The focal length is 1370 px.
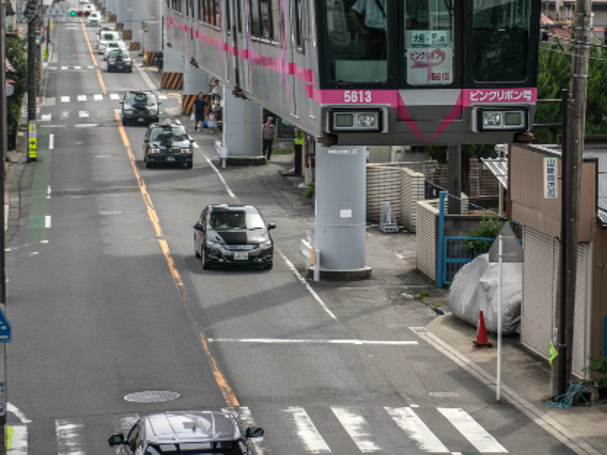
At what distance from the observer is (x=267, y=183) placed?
173 feet

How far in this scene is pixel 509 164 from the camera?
2765 centimetres

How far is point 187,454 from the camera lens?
643 inches

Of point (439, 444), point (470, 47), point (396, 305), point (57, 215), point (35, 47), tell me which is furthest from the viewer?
point (35, 47)

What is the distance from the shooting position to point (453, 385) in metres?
25.7

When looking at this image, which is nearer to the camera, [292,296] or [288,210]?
[292,296]

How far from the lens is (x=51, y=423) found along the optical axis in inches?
897

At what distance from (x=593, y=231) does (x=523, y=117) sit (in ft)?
36.5

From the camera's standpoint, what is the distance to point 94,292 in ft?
109

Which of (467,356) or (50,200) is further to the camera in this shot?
(50,200)

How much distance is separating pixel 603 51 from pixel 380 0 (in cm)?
3457

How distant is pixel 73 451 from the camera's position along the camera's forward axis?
69.8 ft

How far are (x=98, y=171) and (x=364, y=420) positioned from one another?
34.2m

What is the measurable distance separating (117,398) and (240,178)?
3035cm

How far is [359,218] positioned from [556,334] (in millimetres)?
12130

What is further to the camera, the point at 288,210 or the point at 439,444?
the point at 288,210

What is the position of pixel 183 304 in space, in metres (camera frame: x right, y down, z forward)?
(-2.80, 1.78, 32.13)

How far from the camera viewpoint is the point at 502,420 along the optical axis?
76.6 feet

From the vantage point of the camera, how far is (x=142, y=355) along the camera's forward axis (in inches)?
1072

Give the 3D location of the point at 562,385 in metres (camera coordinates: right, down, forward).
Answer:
(4.58, 2.80, 24.33)

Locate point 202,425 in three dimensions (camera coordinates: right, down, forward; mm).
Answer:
(-1251, 2438, 17094)

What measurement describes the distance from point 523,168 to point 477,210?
10680mm

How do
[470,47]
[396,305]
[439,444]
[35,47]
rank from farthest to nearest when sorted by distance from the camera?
[35,47] → [396,305] → [439,444] → [470,47]
